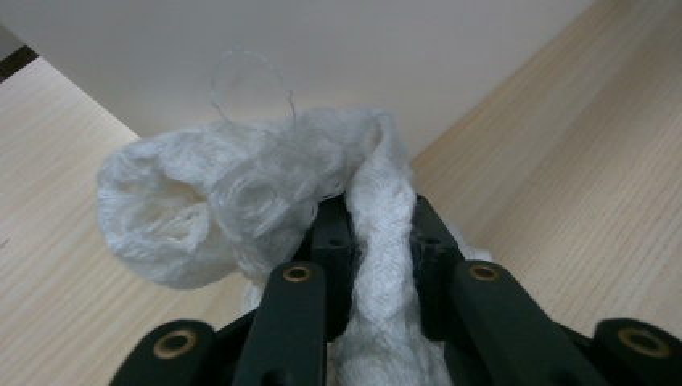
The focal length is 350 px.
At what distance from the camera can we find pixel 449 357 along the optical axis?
73 millimetres

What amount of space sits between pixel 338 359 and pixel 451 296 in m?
0.027

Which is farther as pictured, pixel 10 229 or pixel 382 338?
pixel 10 229

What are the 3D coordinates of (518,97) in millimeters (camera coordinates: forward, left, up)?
(168, -86, 46)

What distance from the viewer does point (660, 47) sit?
16.2 centimetres

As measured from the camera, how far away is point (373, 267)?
0.077m

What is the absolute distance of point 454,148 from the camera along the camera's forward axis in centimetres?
16.3

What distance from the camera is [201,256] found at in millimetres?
86

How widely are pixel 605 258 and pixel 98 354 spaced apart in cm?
21.1

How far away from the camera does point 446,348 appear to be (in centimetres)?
7.5

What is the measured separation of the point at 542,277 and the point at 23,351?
9.17 inches

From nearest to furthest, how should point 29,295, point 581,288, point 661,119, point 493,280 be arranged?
point 493,280 → point 581,288 → point 661,119 → point 29,295

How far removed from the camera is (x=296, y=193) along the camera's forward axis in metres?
0.086

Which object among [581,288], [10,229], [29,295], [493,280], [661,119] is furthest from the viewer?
[10,229]

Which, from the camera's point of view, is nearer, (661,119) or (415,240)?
(415,240)

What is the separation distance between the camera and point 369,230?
0.085 meters

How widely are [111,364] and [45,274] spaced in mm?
76

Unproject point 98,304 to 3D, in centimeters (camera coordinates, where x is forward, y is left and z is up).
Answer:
(16.9, 11.8, -5.4)

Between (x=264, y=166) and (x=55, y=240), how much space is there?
190 millimetres

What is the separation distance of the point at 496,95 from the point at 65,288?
240mm

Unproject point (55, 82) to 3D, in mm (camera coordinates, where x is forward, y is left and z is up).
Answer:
(295, 244, 94)

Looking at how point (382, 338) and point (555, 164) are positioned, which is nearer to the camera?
point (382, 338)

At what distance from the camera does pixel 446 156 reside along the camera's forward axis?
0.530ft
